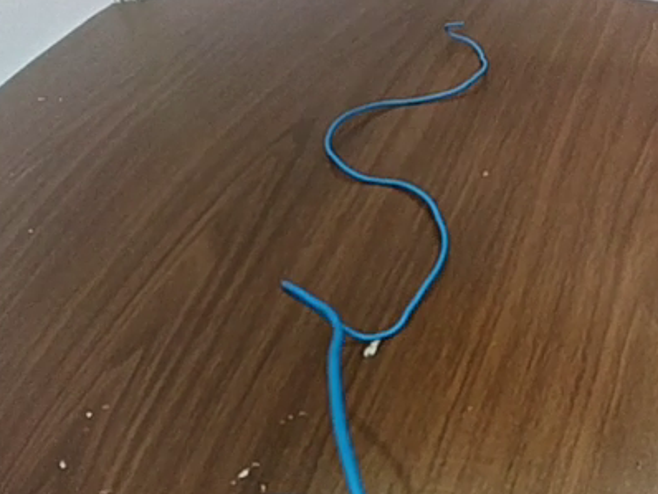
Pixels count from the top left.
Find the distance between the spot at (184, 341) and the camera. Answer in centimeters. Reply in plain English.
Depth: 21.1 cm.

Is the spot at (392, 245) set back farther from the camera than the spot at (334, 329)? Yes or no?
Yes.

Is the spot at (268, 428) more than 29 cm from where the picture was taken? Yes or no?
No.

